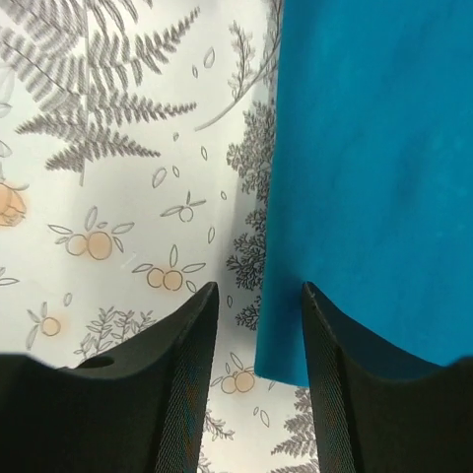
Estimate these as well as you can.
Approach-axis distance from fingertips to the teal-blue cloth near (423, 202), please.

Approx. 4.5 cm.

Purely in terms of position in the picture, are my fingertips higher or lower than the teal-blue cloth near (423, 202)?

Lower.

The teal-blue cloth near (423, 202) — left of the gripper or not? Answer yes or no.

No.

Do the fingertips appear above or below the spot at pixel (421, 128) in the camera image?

Below.

